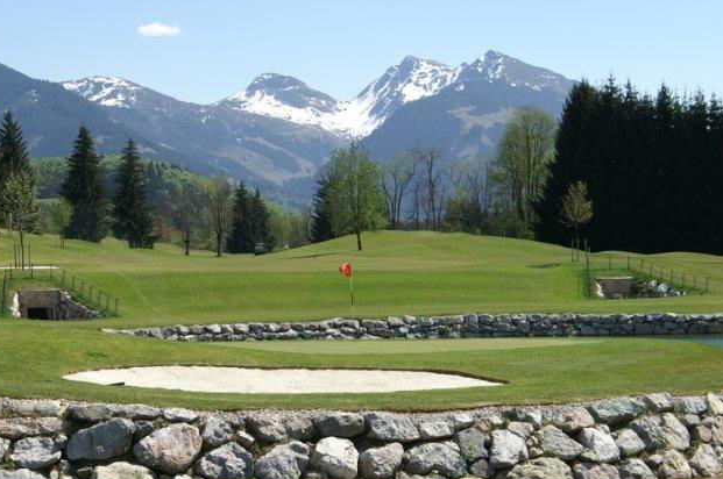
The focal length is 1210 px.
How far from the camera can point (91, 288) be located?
2167 inches

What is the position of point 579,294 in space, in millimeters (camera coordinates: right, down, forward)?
(11540, 2942, 64588)

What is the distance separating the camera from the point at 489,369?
23616mm

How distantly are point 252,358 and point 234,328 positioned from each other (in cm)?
2104

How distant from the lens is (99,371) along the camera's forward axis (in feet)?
72.0

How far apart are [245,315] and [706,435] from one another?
104 ft

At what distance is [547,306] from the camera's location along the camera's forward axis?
5541cm

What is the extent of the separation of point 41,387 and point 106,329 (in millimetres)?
27459

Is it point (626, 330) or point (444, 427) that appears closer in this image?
point (444, 427)

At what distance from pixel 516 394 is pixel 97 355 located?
853 centimetres

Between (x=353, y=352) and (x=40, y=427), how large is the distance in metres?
14.0

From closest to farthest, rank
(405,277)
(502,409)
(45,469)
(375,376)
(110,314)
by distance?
(45,469), (502,409), (375,376), (110,314), (405,277)

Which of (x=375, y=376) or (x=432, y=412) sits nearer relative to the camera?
(x=432, y=412)

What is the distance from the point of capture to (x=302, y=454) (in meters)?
15.9

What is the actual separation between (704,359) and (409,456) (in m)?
9.96

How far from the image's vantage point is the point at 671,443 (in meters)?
18.6

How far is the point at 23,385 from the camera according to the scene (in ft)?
56.5

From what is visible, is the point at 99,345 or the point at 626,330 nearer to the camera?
the point at 99,345

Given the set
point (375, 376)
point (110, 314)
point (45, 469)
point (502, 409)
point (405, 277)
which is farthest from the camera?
point (405, 277)

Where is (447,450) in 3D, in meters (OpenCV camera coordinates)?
(1.19, 2.93, 16.77)

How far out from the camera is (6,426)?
49.3ft

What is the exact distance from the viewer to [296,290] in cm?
5974

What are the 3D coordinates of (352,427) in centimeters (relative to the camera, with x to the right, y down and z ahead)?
(-13, 254, 1630)
